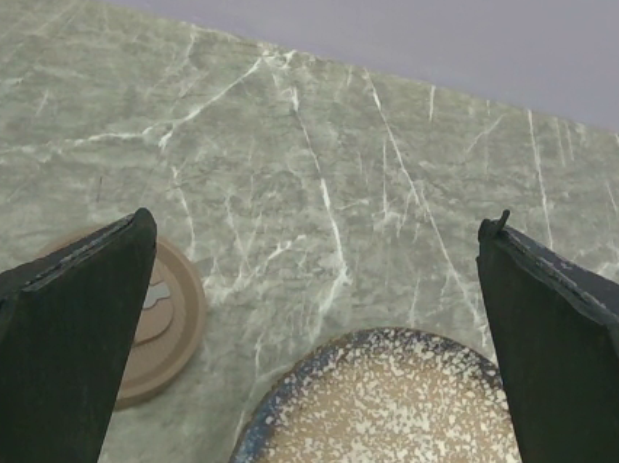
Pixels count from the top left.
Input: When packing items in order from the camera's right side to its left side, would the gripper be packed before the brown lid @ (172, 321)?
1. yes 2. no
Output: 1.
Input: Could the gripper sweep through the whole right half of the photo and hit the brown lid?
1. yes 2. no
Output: 2.
